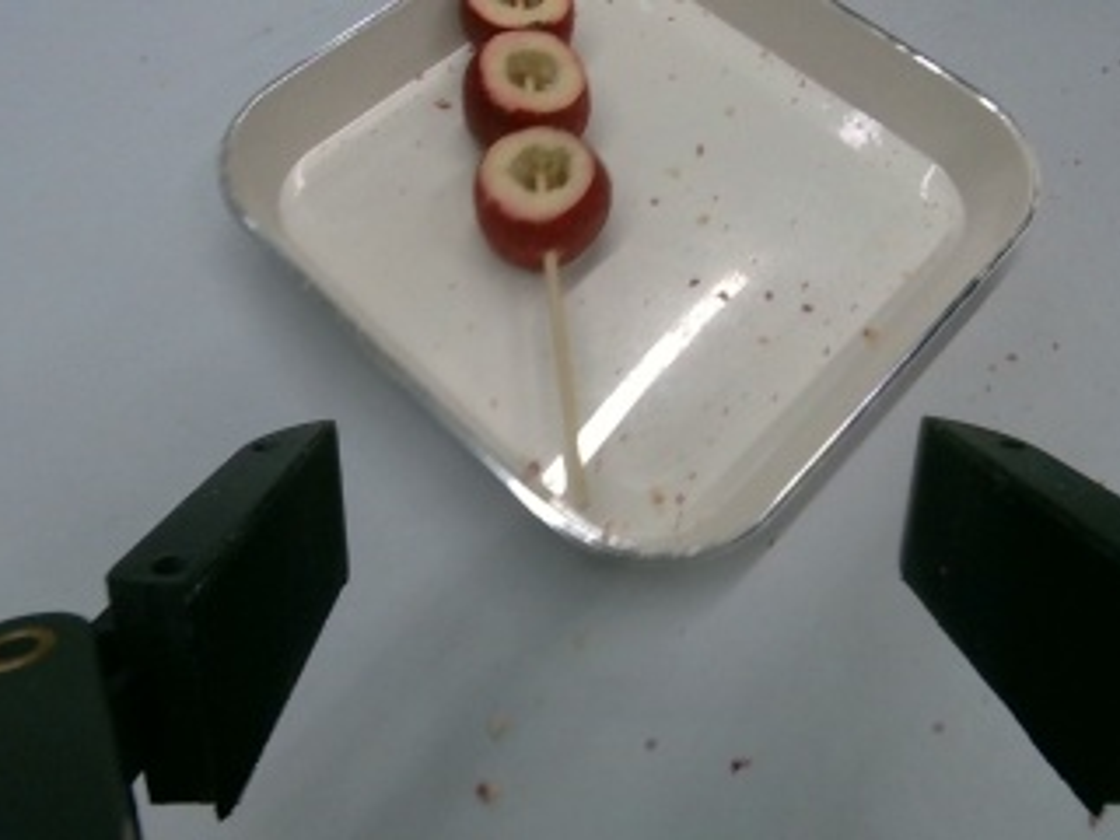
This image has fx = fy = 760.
- If this image were displayed normally, would the part of the tray at (824, 173) show up on the left or right half? Answer in JSON.
- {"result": "right"}
- If the tray at (824, 173) gets towed away from the middle of the image, which side goes first, left or right? Answer in JSON.
- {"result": "right"}
